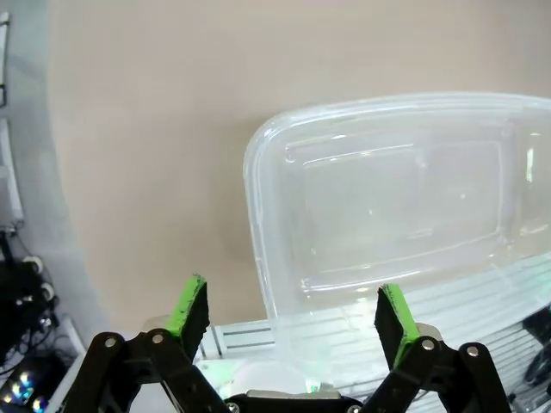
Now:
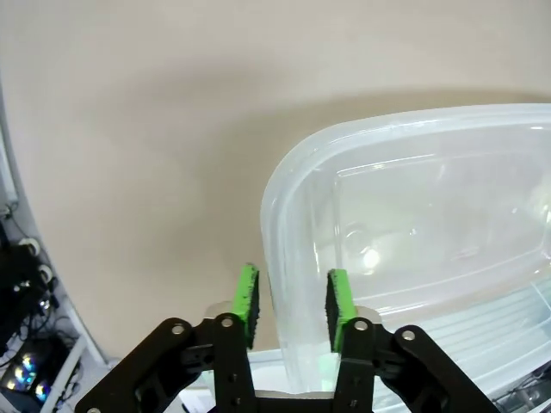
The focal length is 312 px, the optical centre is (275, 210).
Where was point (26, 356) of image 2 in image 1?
[23, 373]
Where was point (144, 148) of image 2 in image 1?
[162, 147]
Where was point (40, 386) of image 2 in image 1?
[38, 401]
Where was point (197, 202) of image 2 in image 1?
[200, 188]
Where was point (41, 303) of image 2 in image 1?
[42, 320]
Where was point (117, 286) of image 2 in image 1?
[131, 261]
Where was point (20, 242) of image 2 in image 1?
[24, 259]
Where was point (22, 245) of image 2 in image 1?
[26, 262]
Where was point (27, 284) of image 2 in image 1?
[30, 299]
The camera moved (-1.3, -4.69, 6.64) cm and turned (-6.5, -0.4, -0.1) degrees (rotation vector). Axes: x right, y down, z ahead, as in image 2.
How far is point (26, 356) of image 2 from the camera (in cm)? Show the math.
In image 1: (23, 373)
Lens distortion: too large to triangulate
Estimated depth ≈ 125.4 cm
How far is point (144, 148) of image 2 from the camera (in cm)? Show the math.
In image 1: (162, 147)
Lens distortion: too large to triangulate
Estimated depth ≈ 19.8 cm
